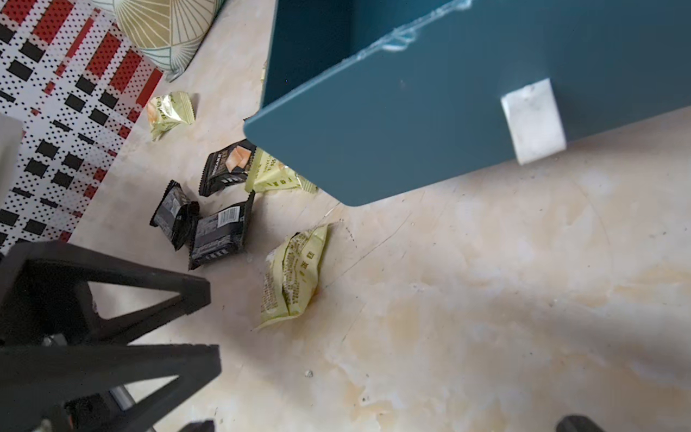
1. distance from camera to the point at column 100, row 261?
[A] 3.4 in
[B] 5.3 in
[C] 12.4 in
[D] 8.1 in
[D]
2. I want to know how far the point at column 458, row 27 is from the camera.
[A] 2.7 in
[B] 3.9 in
[B]
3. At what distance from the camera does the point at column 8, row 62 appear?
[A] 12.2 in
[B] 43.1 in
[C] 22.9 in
[C]
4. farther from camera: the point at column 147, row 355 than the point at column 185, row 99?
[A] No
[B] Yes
[A]
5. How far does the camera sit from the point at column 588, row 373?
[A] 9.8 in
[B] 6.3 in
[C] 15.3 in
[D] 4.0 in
[B]
